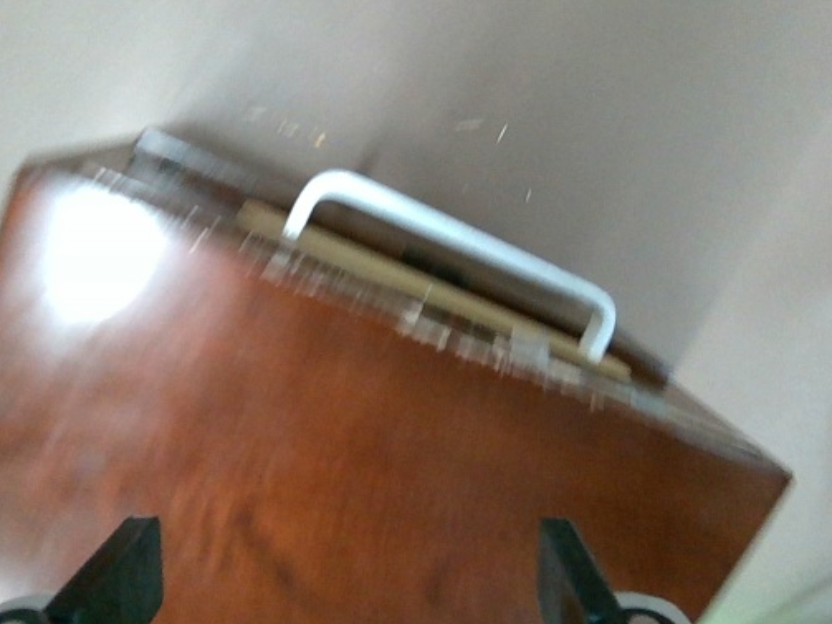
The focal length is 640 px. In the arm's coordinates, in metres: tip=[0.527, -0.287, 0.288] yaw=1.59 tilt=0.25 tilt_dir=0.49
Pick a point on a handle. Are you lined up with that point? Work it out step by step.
Handle: pixel (343, 186)
Spot straight below the gripper: (336, 383)
Offset right in the image ~ 0.008 m
Offset up in the image ~ 0.067 m
Image right, in the arm's axes = (cos(yaw), sin(yaw)) = (cos(1.59), sin(1.59)) = (-0.019, 1.000)
Image up, in the arm's axes = (-sin(yaw), cos(yaw)) = (-1.000, -0.019)
Move = offset right * image right + offset up * image up = 0.008 * (-0.019, 1.000) + 0.067 * (-1.000, -0.019) = (-0.067, 0.007) m
Target = tip + move = (0.527, -0.287) + (-0.067, 0.007) = (0.460, -0.280) m
Length of the move = sqrt((-0.067)**2 + 0.007**2) = 0.067 m
Lined up (within 0.02 m)? 0.067 >= 0.02, so no
